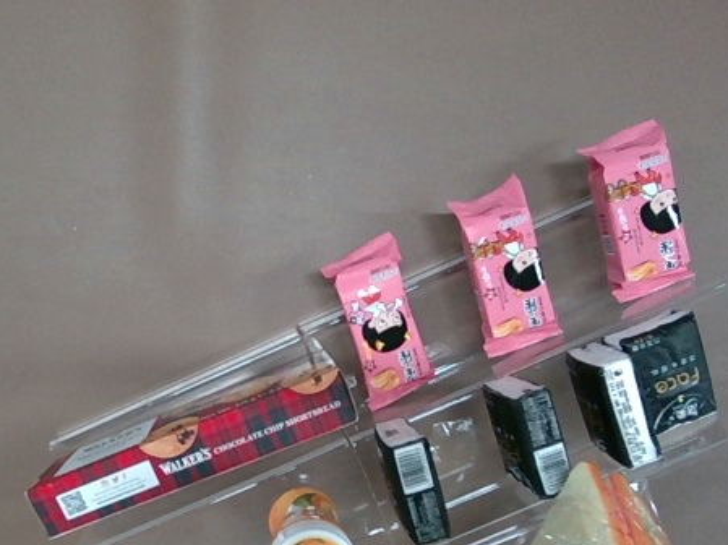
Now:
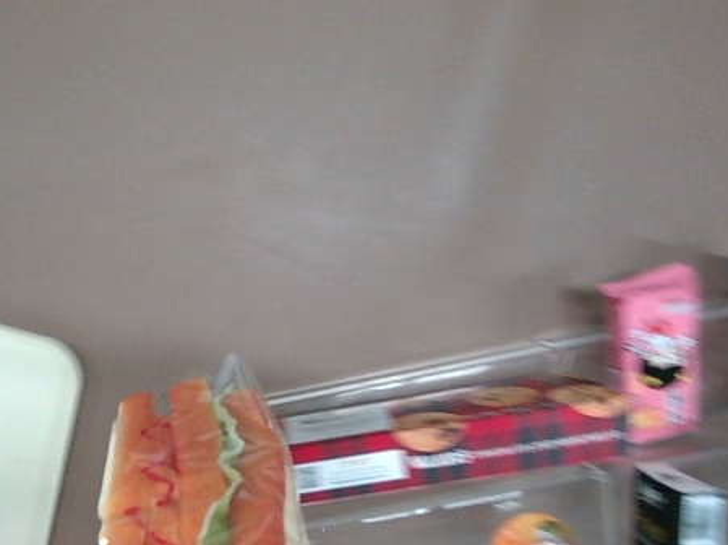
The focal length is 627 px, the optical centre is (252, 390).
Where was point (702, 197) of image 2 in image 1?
[410, 164]
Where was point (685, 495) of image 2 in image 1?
[394, 448]
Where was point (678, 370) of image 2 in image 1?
[403, 330]
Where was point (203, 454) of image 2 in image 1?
out of view
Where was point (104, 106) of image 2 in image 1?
out of view
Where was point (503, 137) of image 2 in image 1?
[216, 150]
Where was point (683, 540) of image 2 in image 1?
[406, 489]
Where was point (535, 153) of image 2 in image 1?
[249, 158]
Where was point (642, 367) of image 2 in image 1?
[370, 334]
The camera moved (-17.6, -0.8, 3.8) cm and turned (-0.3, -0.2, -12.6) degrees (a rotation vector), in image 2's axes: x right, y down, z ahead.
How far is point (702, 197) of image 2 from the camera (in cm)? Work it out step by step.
Match in image 1: (410, 164)
Lens distortion: too large to triangulate
Estimated depth ≈ 47.5 cm
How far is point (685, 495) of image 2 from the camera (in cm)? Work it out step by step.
Match in image 1: (394, 448)
Lens distortion: small
Without the rotation = (394, 448) rotated by (0.3, 0.2, 12.6) degrees = (380, 475)
Shift in x = 380 - 685 = -305 px
Pixels from centre = 380 - 252 = 128 px
Depth = (focal length * move right - pixels from centre * move ahead) / shift = (627 * (-17.6) - 128 * 3.8) / (-305) = (-11035.2 - 486.4) / (-305) = -11521.6 / (-305) = 37.8 cm
